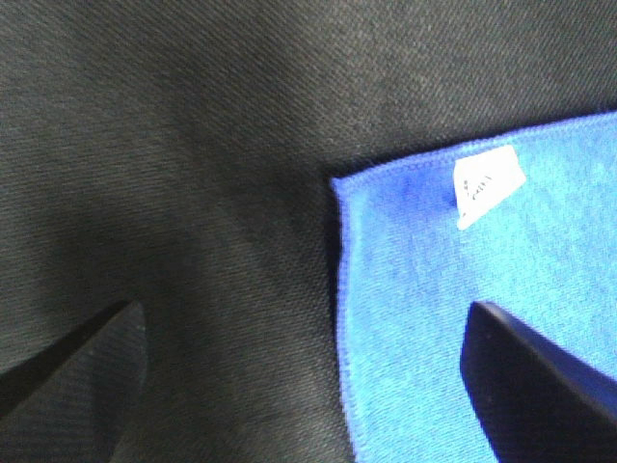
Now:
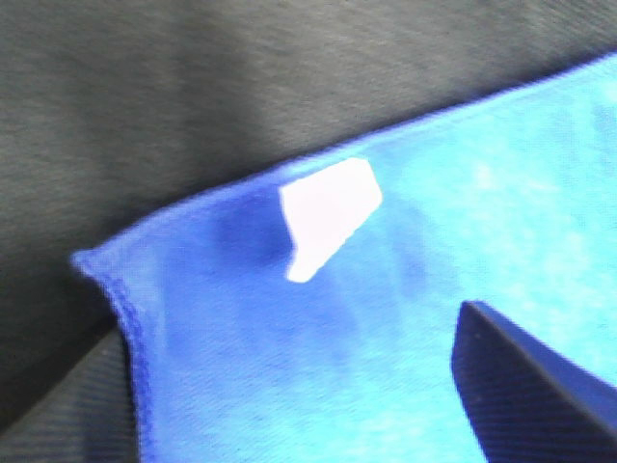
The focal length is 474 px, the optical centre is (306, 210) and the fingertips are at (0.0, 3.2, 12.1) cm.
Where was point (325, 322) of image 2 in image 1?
[464, 264]
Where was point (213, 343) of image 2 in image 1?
[385, 264]
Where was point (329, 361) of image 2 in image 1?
[462, 293]
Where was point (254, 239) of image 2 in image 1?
[425, 195]
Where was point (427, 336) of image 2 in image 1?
[537, 288]
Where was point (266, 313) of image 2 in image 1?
[423, 250]
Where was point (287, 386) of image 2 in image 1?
[430, 307]
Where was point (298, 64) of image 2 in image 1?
[470, 69]
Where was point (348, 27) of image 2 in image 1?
[509, 44]
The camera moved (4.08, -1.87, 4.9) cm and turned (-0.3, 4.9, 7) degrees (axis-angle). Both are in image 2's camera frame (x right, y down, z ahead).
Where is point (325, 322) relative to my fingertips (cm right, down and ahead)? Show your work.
Same point in image 1: (464, 264)
Lens distortion: small
With the camera's turn undone = (464, 264) rotated by (0.3, -4.9, -7) degrees = (425, 243)
Disparity in x = 425 - 325 = 100 px
Pixels from centre = 425 - 306 = 119 px
Depth = (focal length * move right - pixels from centre * move ahead) / disparity = (474 * 4.08 - 119 * 4.9) / 100 = (1933.92 - 583.1) / 100 = 1350.82 / 100 = 13.5 cm
Right of the camera = (x - centre x) * depth / focal length = (325 - 306) * 13.5 / 474 = 0.5 cm
Down from the camera = (y - centre y) * depth / focal length = (322 - 210) * 13.5 / 474 = 3.2 cm
Offset = (right, down, depth) - fingertips = (0.5, 3.2, 13.5) - (0.0, 3.2, 12.1) = (0.5, 0.0, 1.4) cm
Would closing now pinch that exact spot? maybe
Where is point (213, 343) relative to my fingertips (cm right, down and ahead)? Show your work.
Same point in image 1: (385, 264)
Lens distortion: small
With the camera's turn undone = (385, 264) rotated by (0.3, -4.9, -7) degrees = (350, 253)
Disparity in x = 350 - 213 = 137 px
Pixels from centre = 350 - 306 = 44 px
Depth = (focal length * move right - pixels from centre * move ahead) / disparity = (474 * 4.08 - 44 * 4.9) / 137 = (1933.92 - 215.6) / 137 = 1718.32 / 137 = 12.5 cm
Right of the camera = (x - centre x) * depth / focal length = (213 - 306) * 12.5 / 474 = -2.5 cm
Down from the camera = (y - centre y) * depth / focal length = (343 - 210) * 12.5 / 474 = 3.5 cm
Offset = (right, down, depth) - fingertips = (-2.5, 3.5, 12.5) - (0.0, 3.2, 12.1) = (-2.5, 0.3, 0.4) cm
Would closing now pinch that exact spot? maybe
